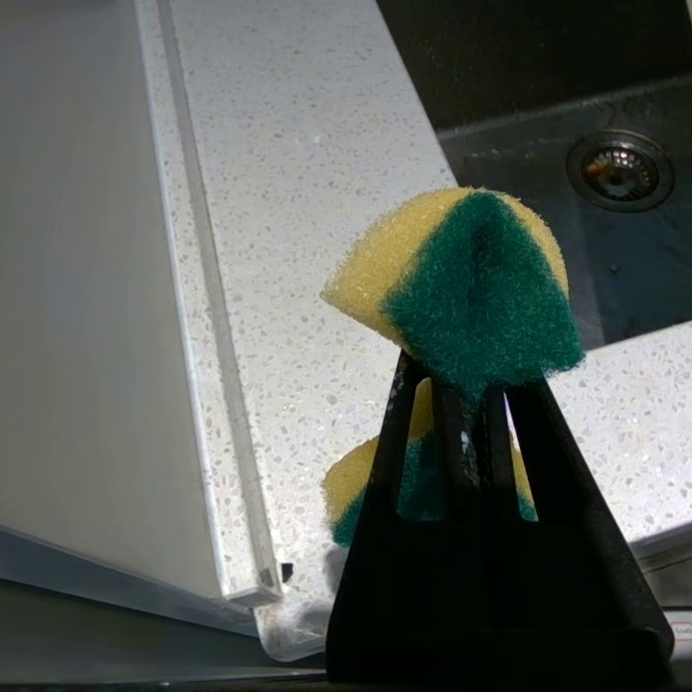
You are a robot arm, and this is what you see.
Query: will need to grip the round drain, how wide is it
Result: Somewhere near 0.118 m.
